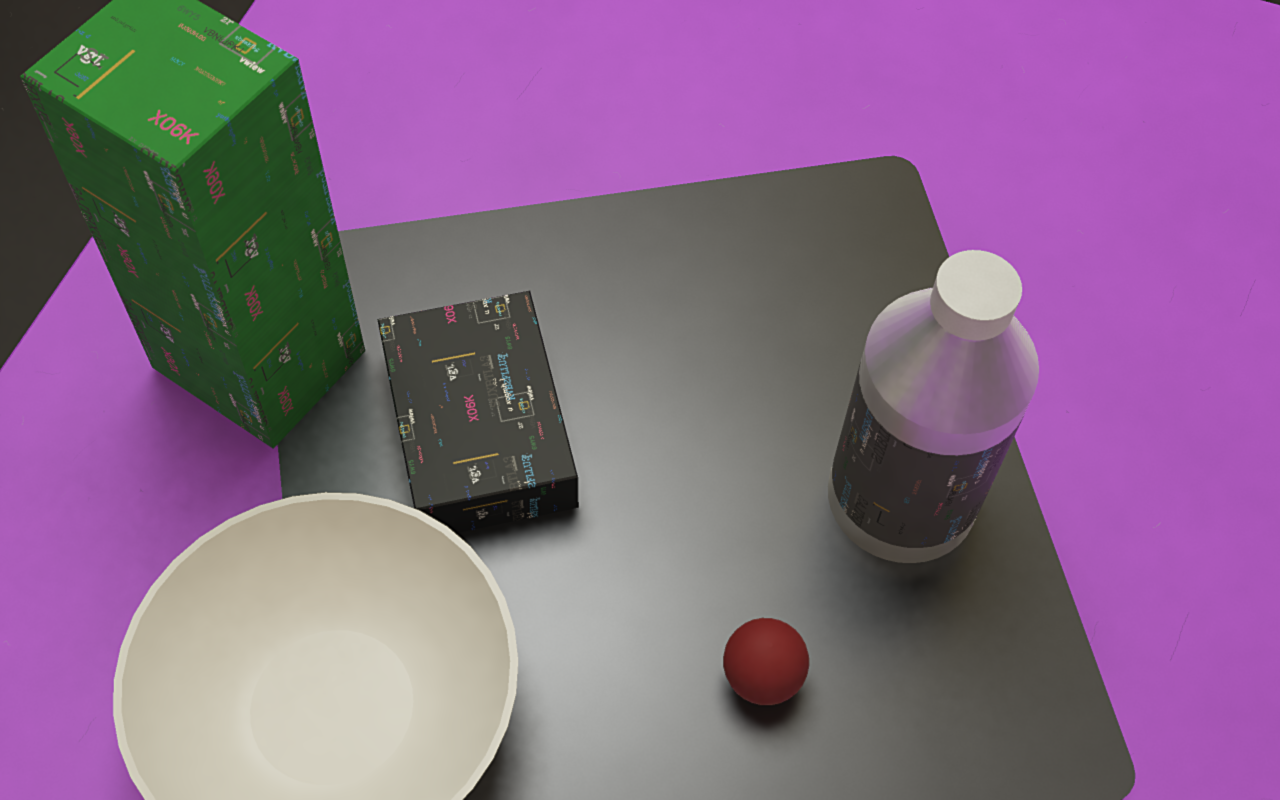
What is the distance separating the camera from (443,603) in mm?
638

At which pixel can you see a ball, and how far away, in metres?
(766, 661), 0.613 metres

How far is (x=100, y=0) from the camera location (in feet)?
6.831

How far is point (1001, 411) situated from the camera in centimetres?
57.7

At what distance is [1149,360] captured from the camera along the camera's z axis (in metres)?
0.731

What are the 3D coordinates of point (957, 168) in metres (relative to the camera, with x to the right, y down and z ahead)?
(0.159, -0.116, 0.787)

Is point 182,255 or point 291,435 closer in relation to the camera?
point 182,255

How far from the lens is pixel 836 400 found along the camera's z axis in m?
0.714

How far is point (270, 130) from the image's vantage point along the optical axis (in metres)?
0.564

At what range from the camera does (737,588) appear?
66.5cm

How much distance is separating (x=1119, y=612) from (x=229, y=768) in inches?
14.60

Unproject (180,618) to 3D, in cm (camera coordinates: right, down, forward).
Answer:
(-18.2, 8.7, 62.2)

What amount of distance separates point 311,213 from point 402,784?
22.6cm

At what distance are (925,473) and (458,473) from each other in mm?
193

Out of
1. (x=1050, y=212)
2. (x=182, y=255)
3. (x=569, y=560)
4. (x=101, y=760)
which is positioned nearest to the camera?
(x=182, y=255)

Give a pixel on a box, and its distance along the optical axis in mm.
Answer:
(205, 204), 554 mm

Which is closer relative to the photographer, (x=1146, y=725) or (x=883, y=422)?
(x=883, y=422)

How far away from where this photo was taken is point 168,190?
21.41 inches

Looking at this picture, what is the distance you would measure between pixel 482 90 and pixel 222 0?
1417 mm
